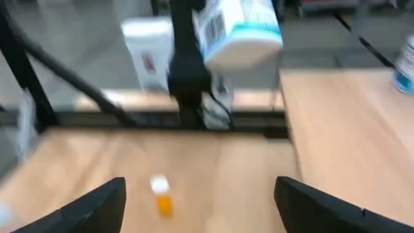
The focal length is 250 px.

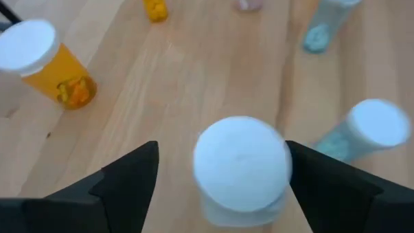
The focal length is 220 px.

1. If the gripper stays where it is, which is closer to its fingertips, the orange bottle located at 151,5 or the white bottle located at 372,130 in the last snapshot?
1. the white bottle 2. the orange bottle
1
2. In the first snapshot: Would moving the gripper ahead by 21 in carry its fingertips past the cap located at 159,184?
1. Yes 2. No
1
